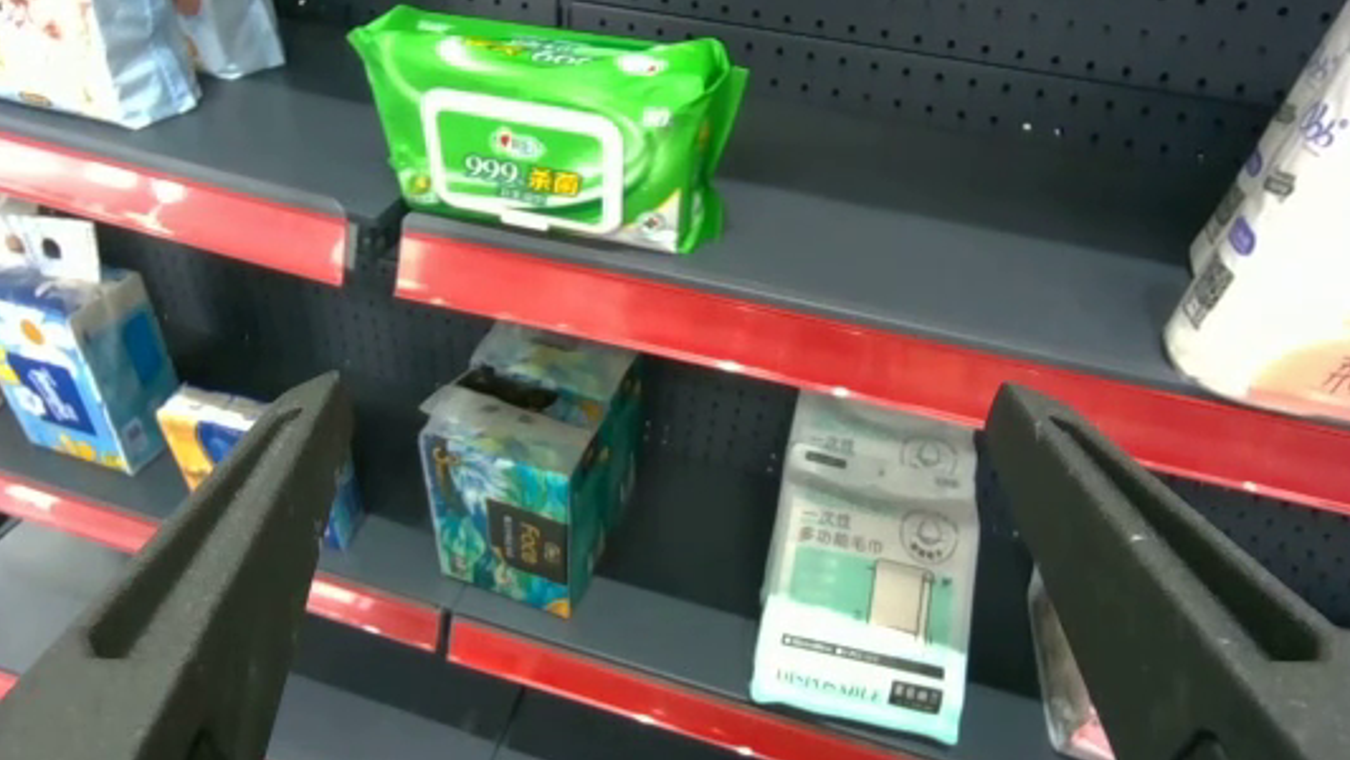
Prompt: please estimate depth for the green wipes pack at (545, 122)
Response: 424 mm

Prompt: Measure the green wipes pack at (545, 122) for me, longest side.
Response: 189 mm

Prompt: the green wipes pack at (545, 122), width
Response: 106 mm

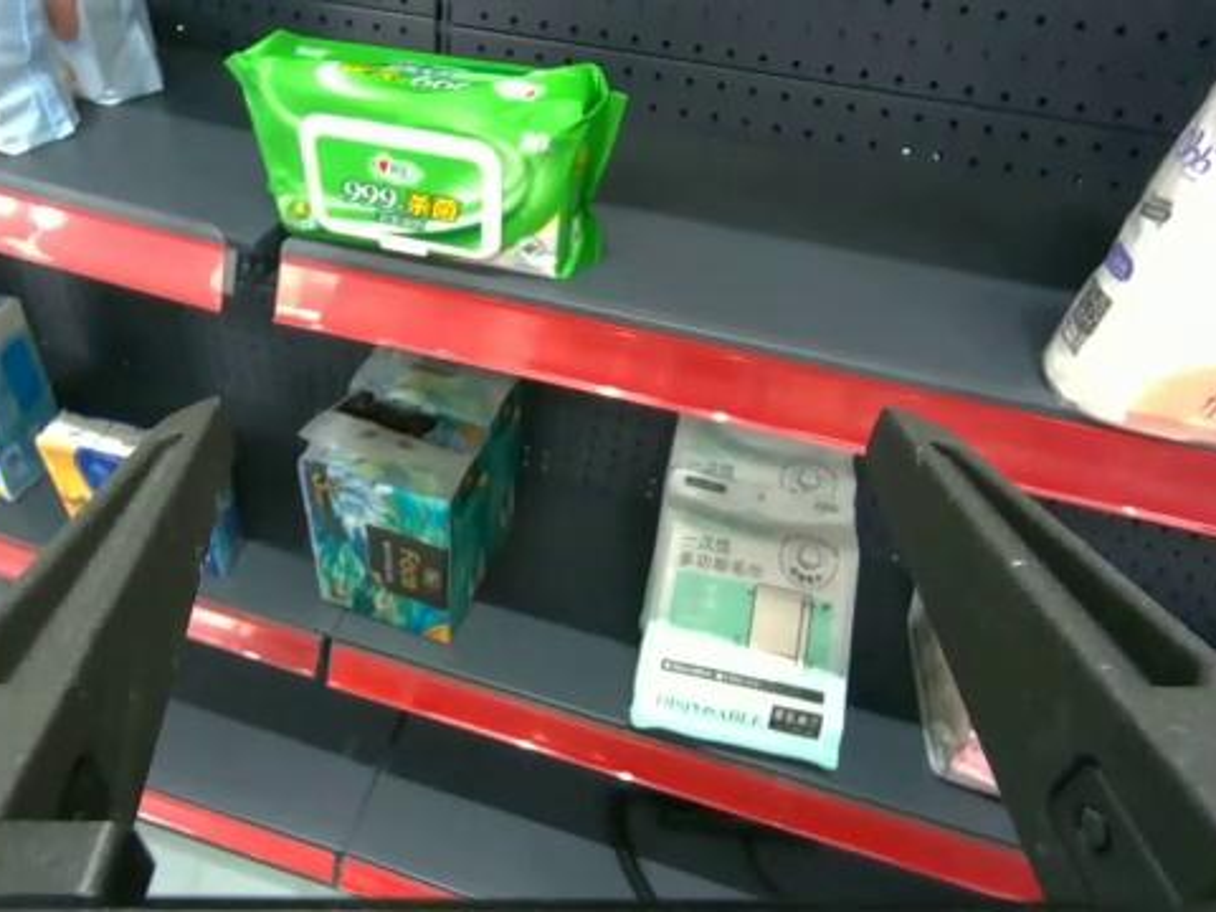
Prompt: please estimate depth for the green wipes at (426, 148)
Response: 424 mm

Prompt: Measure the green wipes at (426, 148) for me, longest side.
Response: 189 mm

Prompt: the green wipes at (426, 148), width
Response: 107 mm

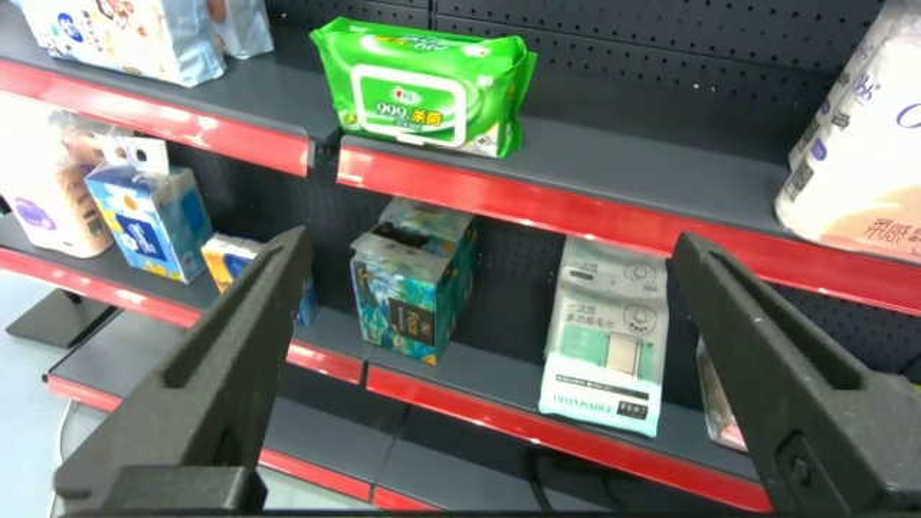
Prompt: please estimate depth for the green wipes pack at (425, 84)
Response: 423 mm

